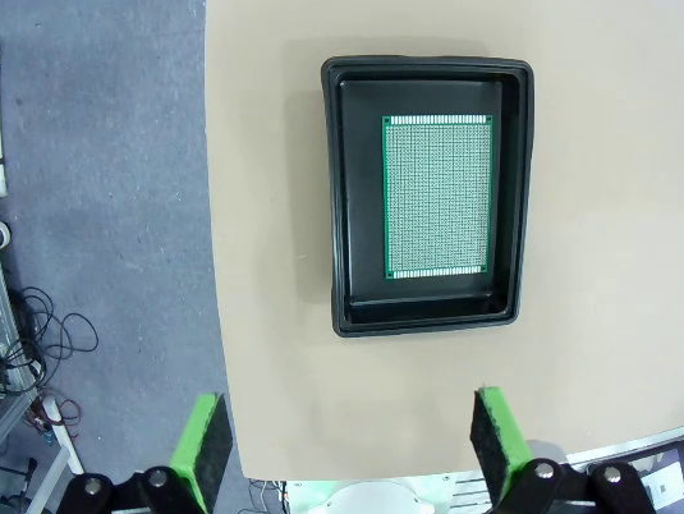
farther from camera: the surface at (161, 398) or the surface at (73, 157)?

the surface at (161, 398)

The surface at (664, 225) vs the surface at (128, 214): is the first one farther from the camera?

no

Can you tell how far the surface at (414, 115) is from the camera? Roughly is fine.

30 centimetres

how much further is the surface at (114, 347) than the surface at (339, 228) from the cam
Roughly is fine.

104 centimetres

If you measured straight from the surface at (664, 225) to the surface at (161, 398) with a ruler, what would you get? Roughly is fine.

147 centimetres

Any idea how far the surface at (114, 347) is from the surface at (128, 214)? Roughly is fine.

45 centimetres

